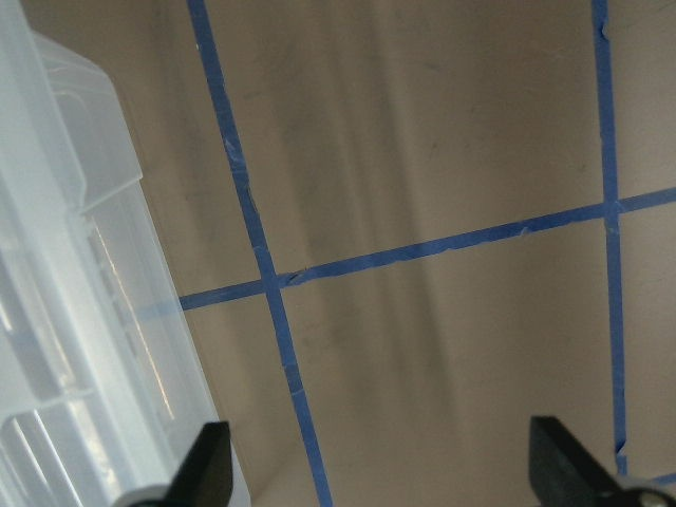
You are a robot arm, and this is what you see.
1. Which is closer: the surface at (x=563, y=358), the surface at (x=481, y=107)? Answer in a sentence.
That would be the surface at (x=481, y=107).
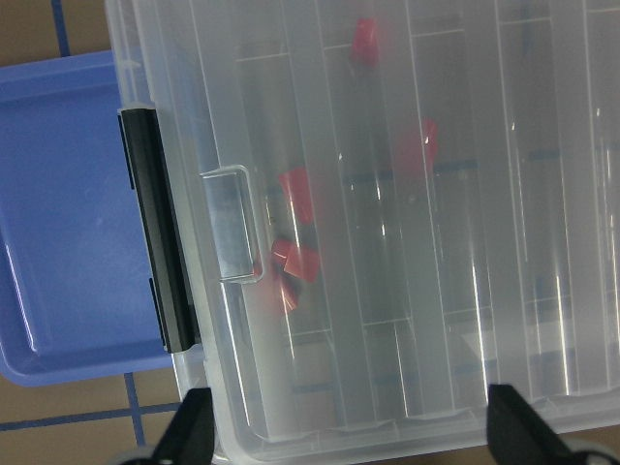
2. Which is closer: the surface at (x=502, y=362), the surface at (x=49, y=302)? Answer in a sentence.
That would be the surface at (x=502, y=362).
